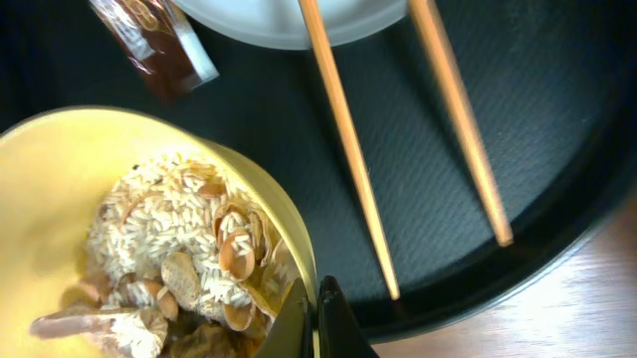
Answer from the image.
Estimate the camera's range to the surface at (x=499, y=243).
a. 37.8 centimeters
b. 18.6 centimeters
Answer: b
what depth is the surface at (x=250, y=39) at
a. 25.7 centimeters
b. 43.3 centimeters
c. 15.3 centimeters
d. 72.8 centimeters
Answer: c
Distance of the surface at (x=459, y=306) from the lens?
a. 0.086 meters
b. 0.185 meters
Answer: b
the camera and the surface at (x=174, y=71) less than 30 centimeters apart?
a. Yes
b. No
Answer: a
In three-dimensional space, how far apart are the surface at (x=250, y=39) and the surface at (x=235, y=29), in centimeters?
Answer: 0.8 centimeters
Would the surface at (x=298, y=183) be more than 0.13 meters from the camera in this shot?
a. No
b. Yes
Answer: b
